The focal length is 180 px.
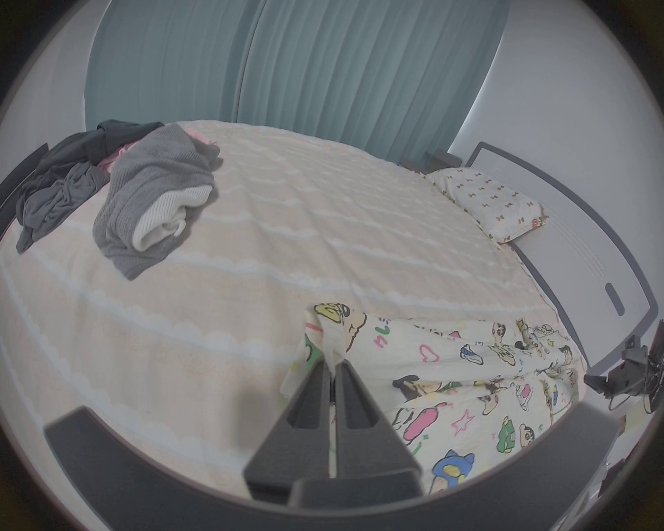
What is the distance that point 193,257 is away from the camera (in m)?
0.16

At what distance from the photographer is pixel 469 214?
723mm

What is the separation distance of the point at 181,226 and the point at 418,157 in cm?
176.2

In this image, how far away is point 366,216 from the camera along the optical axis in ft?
1.06

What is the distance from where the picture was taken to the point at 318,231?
9.42 inches

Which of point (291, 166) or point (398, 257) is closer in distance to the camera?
point (398, 257)

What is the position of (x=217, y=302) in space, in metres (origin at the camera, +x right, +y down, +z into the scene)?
(-0.095, 0.031, 0.135)

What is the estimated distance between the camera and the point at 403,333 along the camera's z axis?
0.403 ft

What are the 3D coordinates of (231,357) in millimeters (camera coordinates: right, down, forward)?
(-71, 66, 110)

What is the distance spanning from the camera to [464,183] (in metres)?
0.81

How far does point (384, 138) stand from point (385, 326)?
151.8 cm

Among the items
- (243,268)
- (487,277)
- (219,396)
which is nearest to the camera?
(219,396)

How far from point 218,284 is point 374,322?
13.8cm

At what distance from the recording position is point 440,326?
0.16 metres

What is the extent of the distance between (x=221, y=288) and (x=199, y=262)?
4.3 centimetres

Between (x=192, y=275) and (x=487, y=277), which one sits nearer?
(x=192, y=275)

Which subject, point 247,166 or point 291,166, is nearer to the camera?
point 247,166

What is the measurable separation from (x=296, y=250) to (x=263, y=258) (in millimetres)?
39

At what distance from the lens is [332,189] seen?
371 mm

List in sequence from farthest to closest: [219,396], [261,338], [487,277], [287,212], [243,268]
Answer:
[487,277] → [287,212] → [243,268] → [261,338] → [219,396]

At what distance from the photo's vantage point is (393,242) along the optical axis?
0.935 ft

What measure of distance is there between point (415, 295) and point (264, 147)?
0.58 meters

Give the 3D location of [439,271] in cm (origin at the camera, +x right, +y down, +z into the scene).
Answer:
(18.3, 0.9, 27.2)
